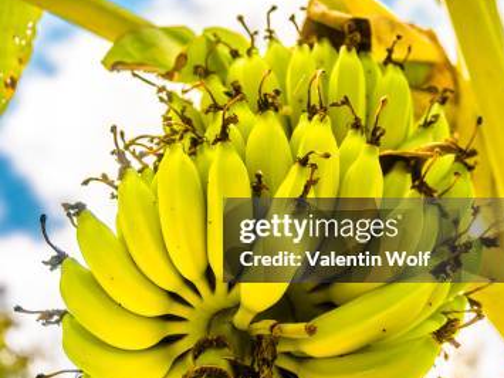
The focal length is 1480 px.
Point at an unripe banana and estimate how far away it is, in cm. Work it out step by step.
Position in the image: (278, 208)
Endpoints: (243, 328), (301, 162)
Size in pixels = √((301 - 243)² + (328 - 162)²) = 176 px
Actual size ≈ 12.3 cm
Depth = focal length · actual size / size in pixels = 1480 · 12.3 / 176 = 103.4 cm
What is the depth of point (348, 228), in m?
1.070
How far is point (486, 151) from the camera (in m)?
1.294
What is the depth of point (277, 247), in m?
1.027
